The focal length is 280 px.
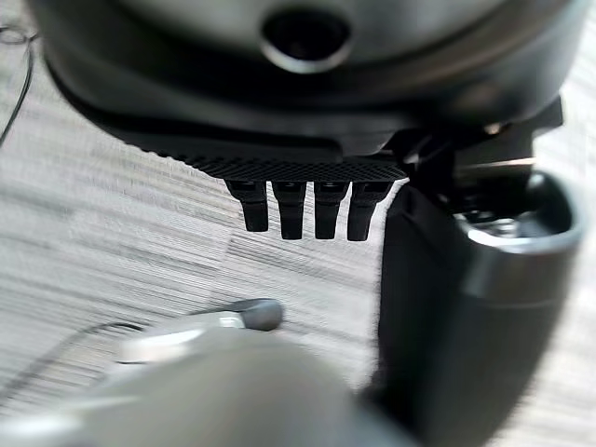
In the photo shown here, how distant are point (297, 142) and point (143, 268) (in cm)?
59.0

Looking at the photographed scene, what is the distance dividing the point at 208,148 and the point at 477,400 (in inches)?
3.51

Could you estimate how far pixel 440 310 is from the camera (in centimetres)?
6.0

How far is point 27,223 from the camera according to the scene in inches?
20.41

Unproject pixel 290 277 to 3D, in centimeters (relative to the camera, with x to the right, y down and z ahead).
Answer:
(-4.6, 9.3, 60.2)

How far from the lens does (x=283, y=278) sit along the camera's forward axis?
0.599 m

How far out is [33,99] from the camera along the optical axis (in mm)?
534

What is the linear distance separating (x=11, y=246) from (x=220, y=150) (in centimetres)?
69.3

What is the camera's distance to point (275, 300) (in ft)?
1.884

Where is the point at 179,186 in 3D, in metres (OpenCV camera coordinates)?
(-0.269, -0.097, 0.573)

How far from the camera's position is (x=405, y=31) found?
46mm

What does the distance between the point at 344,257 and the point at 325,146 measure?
0.572m

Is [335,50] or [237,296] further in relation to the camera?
[237,296]

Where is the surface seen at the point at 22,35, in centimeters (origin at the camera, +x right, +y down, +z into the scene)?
(-56.7, -38.9, 53.2)

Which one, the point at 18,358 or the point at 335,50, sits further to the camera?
the point at 18,358

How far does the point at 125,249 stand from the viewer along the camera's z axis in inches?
21.50

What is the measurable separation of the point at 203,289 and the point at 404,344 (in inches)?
21.91

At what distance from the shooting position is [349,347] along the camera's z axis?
0.615 metres

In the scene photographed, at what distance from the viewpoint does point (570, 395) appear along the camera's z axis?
2.398 ft

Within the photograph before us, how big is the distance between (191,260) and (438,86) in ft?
1.926

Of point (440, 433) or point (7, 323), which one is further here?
point (7, 323)

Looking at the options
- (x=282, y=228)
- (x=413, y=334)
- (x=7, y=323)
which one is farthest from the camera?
(x=7, y=323)

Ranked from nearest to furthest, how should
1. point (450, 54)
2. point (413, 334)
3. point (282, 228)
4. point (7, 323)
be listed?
point (450, 54) < point (413, 334) < point (282, 228) < point (7, 323)
